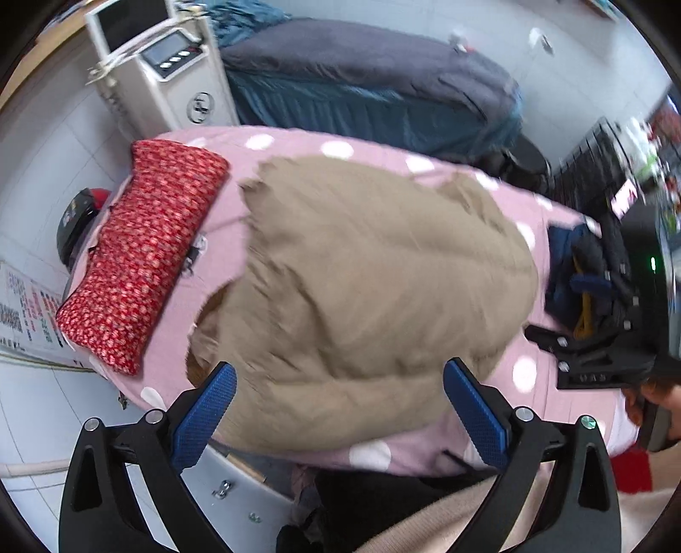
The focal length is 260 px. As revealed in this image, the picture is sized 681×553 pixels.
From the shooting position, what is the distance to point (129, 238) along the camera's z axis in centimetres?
36.3

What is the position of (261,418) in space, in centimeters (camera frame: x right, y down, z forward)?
(-6.6, 11.1, 18.8)

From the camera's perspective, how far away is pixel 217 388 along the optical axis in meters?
0.092

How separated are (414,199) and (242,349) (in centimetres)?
18.3

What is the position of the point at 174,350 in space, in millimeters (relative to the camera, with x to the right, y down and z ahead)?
(-298, 121, 391)

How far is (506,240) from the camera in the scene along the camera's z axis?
293 mm

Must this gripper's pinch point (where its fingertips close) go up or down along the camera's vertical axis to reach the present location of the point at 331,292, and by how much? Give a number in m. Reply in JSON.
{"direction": "up", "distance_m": 0.029}

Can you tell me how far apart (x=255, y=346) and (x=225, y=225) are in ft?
1.253

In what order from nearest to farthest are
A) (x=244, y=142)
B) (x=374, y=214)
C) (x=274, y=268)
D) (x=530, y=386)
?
1. (x=274, y=268)
2. (x=374, y=214)
3. (x=530, y=386)
4. (x=244, y=142)

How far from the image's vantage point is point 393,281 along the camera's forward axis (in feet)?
0.575

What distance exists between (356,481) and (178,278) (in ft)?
1.614

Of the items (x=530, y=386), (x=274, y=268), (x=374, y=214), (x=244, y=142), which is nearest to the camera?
(x=274, y=268)

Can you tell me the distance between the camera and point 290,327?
6.06 inches

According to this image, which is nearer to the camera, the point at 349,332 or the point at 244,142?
the point at 349,332

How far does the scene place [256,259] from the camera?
0.145m

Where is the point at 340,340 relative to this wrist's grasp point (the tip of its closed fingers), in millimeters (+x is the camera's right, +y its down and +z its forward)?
(0, 2, 33)

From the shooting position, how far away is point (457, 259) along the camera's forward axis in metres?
0.220

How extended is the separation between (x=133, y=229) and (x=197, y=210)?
13.9cm

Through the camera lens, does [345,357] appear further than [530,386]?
No

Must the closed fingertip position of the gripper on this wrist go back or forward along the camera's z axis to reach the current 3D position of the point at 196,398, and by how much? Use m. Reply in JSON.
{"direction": "back", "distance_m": 0.053}

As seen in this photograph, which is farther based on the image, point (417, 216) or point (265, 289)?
point (417, 216)

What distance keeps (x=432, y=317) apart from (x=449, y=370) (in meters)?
0.092

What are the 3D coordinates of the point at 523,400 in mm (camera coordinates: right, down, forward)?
(368, 237, 396)

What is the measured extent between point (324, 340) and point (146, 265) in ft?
1.259

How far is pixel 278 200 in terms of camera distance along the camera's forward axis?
0.140 metres

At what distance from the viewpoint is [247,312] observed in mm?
159

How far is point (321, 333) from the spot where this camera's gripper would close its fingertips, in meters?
0.033
